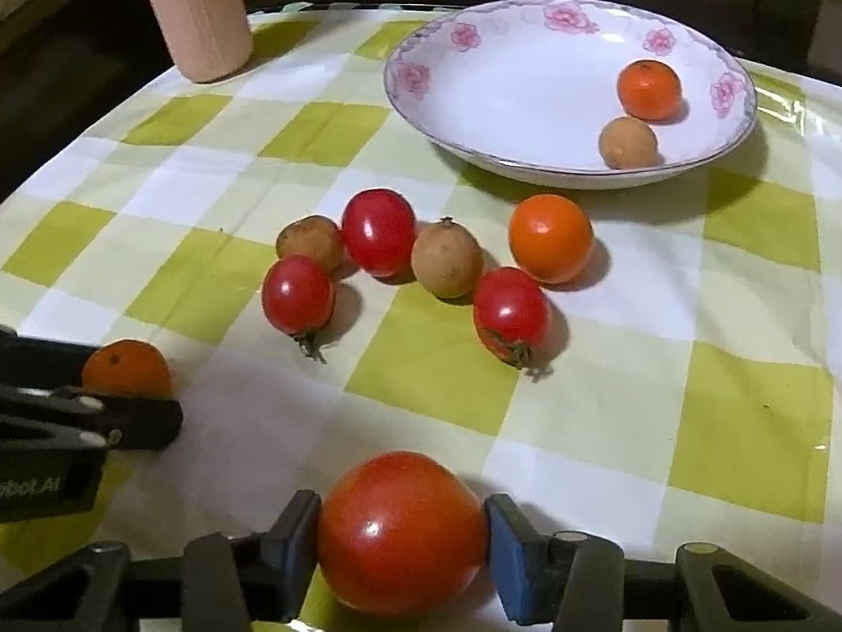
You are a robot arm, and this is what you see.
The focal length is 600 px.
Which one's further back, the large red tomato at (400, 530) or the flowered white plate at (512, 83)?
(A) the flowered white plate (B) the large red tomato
A
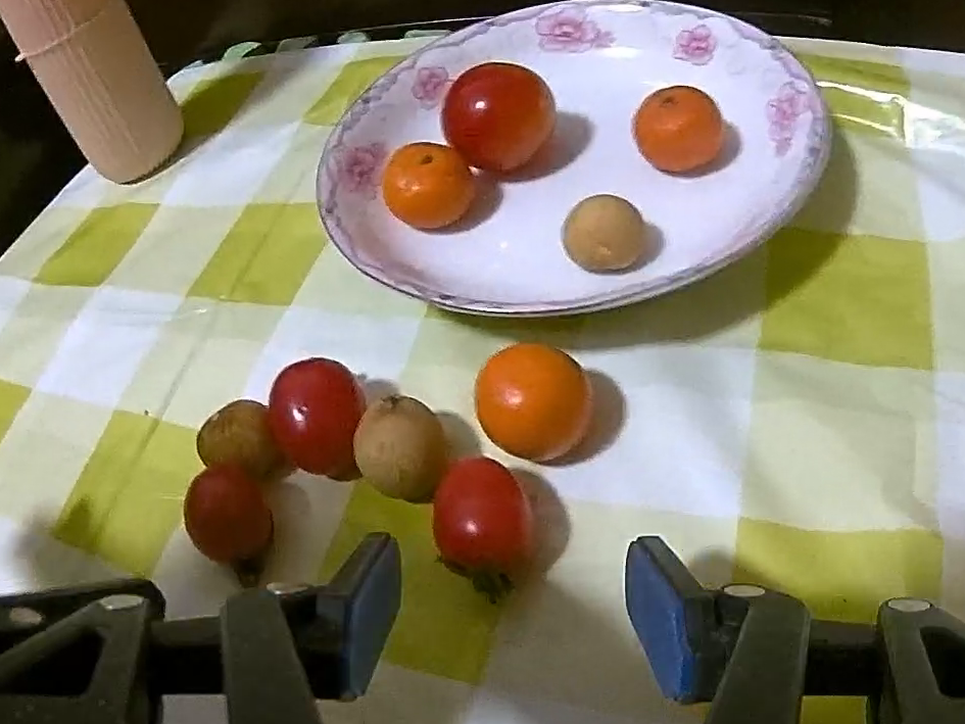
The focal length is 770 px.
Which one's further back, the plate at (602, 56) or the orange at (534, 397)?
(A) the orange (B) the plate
B
